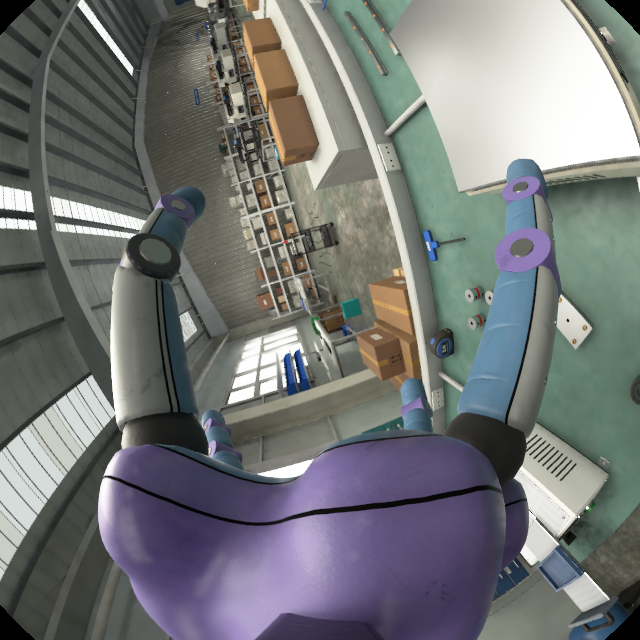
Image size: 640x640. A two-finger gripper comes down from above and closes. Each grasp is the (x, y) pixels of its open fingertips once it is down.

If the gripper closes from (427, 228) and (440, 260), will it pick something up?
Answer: Yes

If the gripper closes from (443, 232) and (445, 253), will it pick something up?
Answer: Yes

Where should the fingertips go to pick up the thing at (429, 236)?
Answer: [[438, 233], [440, 255]]

